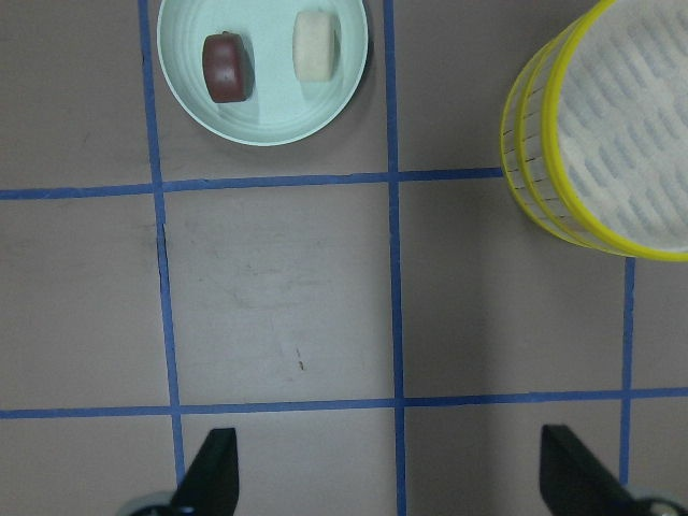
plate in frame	Yes
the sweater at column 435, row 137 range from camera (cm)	No sweater in this image
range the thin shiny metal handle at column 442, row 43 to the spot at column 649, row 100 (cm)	No thin shiny metal handle visible
